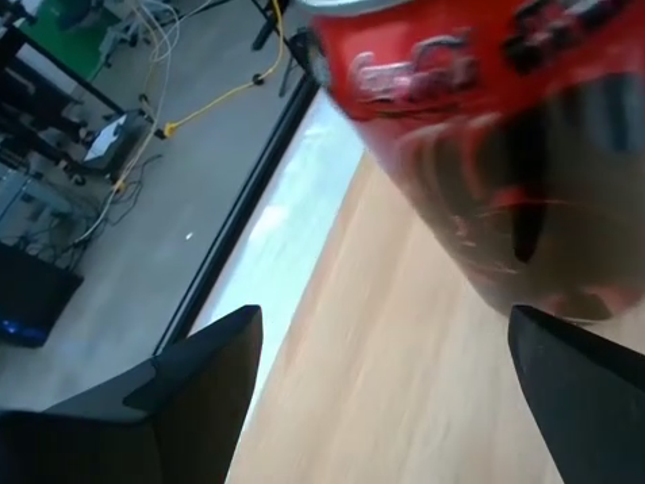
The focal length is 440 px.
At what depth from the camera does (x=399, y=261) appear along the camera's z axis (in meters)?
0.18

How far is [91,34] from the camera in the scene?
3430 millimetres

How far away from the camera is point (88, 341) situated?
217.4cm

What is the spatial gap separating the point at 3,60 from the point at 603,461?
3435 millimetres

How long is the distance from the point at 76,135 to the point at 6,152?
632 mm

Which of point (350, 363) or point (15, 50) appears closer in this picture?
point (350, 363)

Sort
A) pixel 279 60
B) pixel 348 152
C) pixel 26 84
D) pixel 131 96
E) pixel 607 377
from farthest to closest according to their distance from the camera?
pixel 131 96 → pixel 26 84 → pixel 279 60 → pixel 348 152 → pixel 607 377

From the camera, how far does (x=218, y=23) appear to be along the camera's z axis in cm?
327.7

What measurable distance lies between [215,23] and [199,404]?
145.81 inches

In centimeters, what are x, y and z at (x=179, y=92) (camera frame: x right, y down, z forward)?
(-98.2, -102.8, 305.6)

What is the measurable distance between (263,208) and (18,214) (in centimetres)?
277.2

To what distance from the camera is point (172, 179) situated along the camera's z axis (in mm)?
2505

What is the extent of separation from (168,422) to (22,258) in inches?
113.27

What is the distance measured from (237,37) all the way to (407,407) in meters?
3.21

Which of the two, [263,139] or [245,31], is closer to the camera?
[263,139]

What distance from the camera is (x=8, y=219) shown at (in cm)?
262.6

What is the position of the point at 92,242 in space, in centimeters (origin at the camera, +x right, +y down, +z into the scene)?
(-138.2, 0.5, 268.8)

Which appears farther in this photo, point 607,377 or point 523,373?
point 523,373

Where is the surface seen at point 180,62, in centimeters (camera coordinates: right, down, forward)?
(-105.8, -134.0, 331.9)

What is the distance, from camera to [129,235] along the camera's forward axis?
247.5cm

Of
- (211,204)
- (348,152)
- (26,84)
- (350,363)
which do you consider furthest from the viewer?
(26,84)

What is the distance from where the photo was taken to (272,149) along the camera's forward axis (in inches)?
21.08

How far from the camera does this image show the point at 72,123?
10.690 feet
